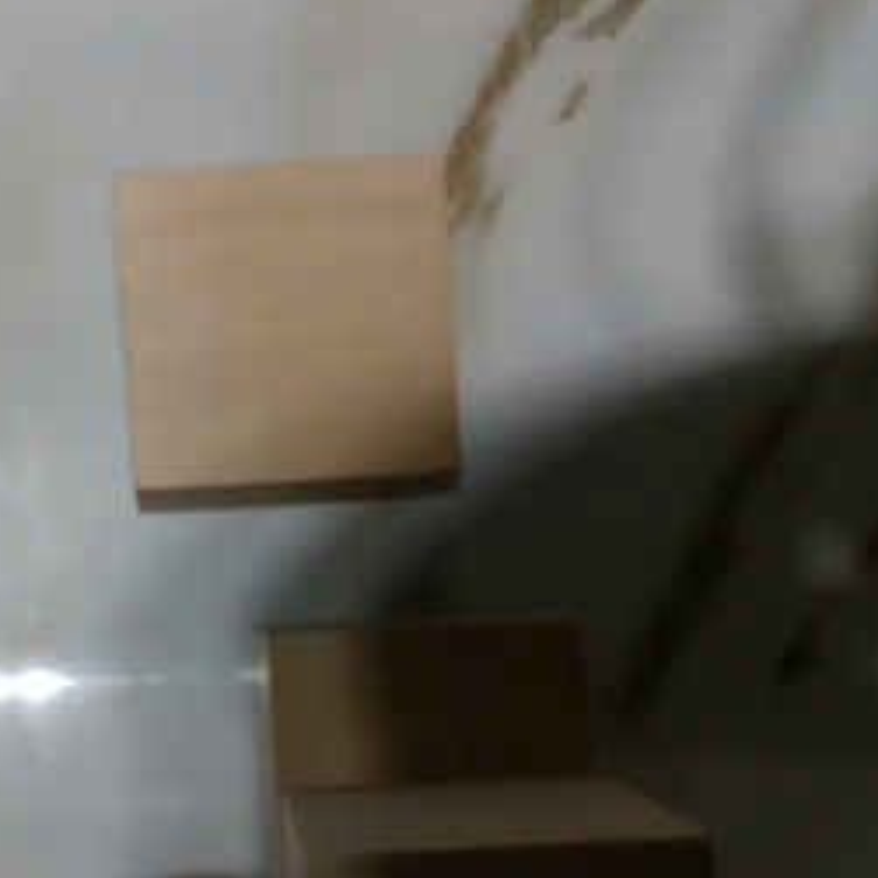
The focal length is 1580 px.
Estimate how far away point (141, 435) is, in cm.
23.6
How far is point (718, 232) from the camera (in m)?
0.29
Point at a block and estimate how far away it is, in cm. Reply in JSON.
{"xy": [285, 260], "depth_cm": 23.7}
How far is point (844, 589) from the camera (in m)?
0.29
